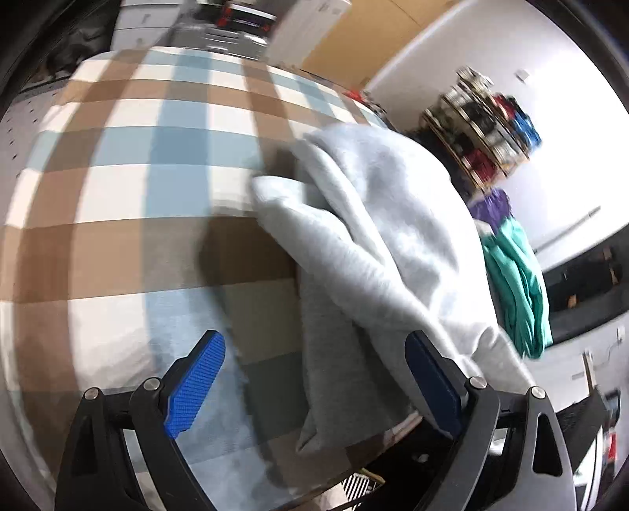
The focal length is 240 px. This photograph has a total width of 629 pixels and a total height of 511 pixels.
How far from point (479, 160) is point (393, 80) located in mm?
1177

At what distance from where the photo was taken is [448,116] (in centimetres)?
110.1

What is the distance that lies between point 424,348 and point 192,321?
0.528 feet

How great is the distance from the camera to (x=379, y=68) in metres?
1.494

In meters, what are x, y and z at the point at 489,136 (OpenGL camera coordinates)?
(0.988, 0.734, -0.925)

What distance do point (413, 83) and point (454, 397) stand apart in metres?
2.229

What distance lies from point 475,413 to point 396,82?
2.328 m

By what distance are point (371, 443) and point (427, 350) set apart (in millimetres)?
178

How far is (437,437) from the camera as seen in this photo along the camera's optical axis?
155 mm

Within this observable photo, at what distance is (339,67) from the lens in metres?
1.441

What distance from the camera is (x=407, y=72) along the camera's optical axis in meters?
1.435

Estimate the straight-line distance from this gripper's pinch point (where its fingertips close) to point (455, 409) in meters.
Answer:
0.087

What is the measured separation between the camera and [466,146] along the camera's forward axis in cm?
108.2

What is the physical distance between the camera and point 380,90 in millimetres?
1686

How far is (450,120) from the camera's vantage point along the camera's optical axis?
43.44 inches

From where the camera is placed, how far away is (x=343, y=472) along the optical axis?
0.548 feet

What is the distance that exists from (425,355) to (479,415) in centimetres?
3.8

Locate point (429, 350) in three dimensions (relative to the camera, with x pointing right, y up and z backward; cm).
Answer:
(4.7, -3.4, -8.5)

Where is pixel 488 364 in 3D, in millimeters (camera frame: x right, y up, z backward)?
(166, -93, -169)
